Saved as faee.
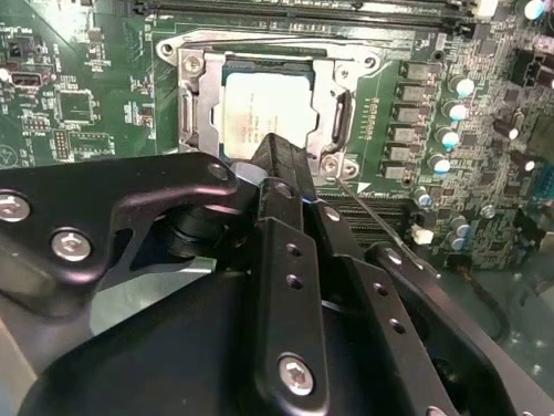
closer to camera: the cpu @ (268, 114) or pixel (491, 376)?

Pixel (491, 376)

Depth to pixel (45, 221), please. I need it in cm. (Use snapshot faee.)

Around 6.9 centimetres

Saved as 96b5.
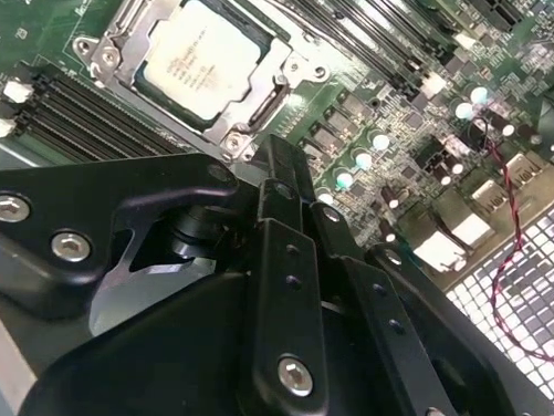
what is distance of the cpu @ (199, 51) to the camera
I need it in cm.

Around 19.0 centimetres

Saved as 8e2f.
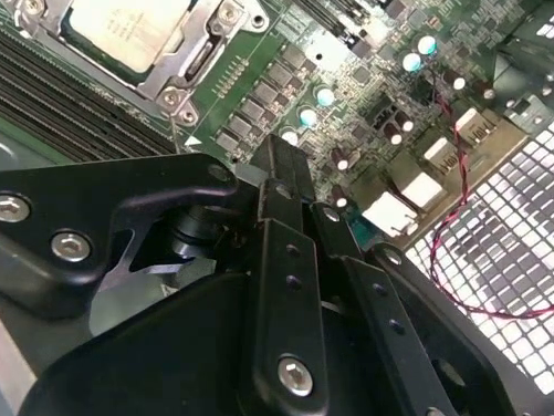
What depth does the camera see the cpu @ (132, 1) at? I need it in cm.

Around 17.7 centimetres

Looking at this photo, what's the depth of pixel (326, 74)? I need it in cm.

Around 20.8 centimetres

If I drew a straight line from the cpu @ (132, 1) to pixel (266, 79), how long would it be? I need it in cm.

Around 6.9 centimetres

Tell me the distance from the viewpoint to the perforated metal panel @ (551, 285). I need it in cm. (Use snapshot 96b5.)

Around 19.2 centimetres

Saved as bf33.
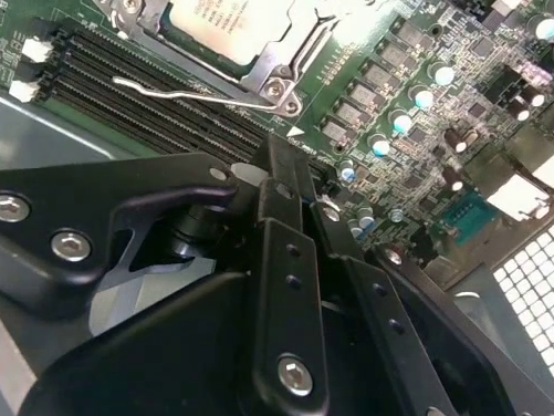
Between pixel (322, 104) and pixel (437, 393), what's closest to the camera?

Pixel (437, 393)

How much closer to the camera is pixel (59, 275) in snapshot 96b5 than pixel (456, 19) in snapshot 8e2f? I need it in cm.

13.4 centimetres

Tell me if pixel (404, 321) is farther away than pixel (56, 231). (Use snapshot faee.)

Yep

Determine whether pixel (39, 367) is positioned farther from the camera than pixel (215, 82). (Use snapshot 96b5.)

Nope

